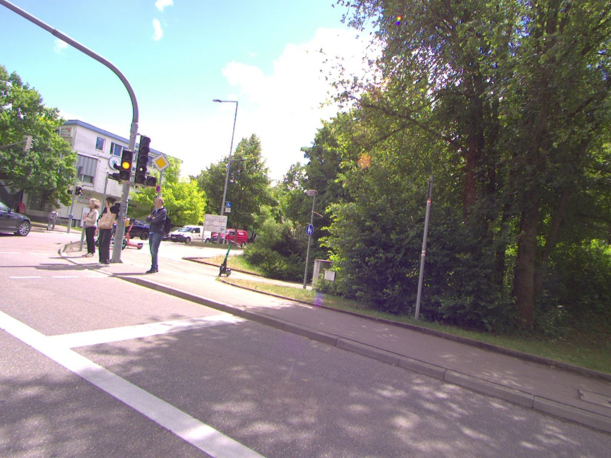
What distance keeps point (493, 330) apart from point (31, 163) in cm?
3506

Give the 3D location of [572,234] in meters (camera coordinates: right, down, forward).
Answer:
(7.60, 0.14, 10.31)

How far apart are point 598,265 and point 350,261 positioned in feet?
27.5

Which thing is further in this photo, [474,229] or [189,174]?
[189,174]

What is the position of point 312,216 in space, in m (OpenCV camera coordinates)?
(0.52, -0.81, 24.91)

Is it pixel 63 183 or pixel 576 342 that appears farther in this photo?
pixel 63 183

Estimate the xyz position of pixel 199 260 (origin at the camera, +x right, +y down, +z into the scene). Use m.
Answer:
(-5.00, 1.44, 18.18)

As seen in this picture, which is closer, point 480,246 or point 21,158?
point 480,246

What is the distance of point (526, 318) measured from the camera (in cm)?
872

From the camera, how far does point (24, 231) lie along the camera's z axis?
16803mm

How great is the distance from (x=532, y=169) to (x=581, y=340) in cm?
444

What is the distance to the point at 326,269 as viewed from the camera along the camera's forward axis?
613 inches

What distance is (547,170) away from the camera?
26.0 feet

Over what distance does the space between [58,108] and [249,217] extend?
2150 cm

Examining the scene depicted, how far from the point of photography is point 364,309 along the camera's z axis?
904cm

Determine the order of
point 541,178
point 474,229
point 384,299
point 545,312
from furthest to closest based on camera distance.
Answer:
1. point 545,312
2. point 384,299
3. point 474,229
4. point 541,178

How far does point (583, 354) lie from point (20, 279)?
36.2 feet

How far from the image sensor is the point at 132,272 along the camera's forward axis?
992 centimetres

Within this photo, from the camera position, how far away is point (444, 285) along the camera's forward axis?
28.1 ft

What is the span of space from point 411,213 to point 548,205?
3603 mm

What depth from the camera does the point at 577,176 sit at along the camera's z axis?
7056 millimetres

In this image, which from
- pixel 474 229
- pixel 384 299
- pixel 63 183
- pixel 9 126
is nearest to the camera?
pixel 474 229

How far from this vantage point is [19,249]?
1213cm
